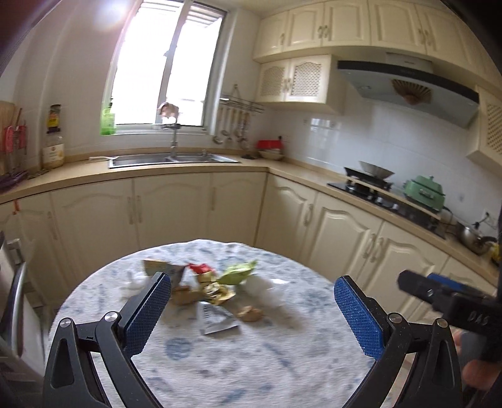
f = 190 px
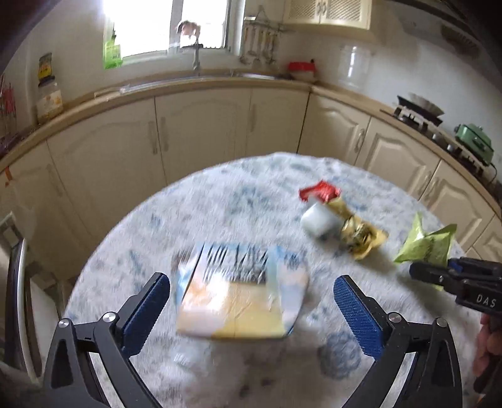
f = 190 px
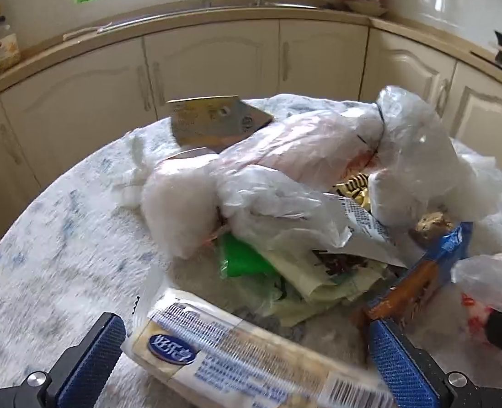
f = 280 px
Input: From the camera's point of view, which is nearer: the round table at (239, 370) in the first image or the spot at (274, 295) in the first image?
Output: round table at (239, 370) in the first image
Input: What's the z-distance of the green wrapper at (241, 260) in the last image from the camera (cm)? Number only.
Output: 15.2
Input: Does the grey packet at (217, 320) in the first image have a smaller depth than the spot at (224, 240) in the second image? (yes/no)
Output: No
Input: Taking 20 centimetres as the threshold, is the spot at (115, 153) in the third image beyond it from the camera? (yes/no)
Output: Yes
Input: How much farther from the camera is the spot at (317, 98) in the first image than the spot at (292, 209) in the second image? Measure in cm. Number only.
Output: 95.6
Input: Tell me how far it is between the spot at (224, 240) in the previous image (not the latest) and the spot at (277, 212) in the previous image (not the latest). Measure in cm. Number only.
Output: 6.5
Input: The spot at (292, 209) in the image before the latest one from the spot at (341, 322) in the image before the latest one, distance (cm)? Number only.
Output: 12.5
